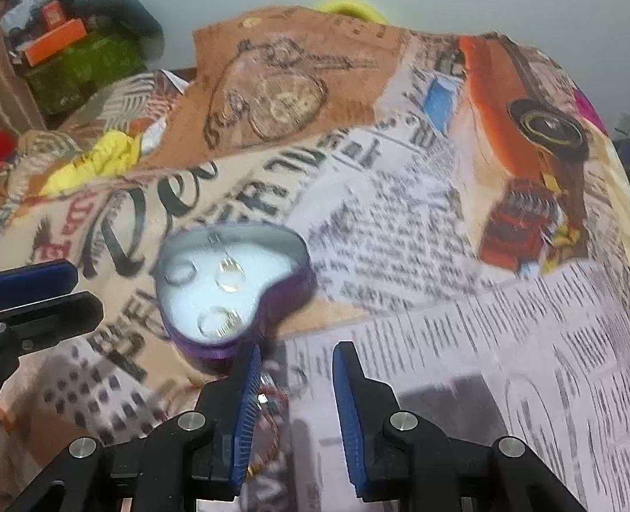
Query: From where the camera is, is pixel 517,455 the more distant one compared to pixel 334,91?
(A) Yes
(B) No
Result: B
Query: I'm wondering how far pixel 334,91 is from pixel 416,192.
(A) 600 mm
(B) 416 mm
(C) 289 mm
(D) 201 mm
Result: C
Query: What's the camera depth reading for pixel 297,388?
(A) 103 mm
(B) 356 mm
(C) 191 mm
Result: C
